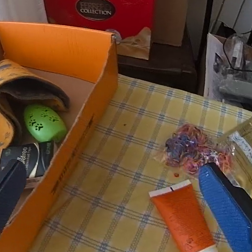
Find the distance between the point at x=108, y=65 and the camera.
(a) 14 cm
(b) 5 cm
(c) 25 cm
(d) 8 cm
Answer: c
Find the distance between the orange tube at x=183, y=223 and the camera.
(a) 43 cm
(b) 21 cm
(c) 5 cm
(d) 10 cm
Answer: b
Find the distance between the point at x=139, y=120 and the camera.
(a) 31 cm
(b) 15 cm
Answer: a
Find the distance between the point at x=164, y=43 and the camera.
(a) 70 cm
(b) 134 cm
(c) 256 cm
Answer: a
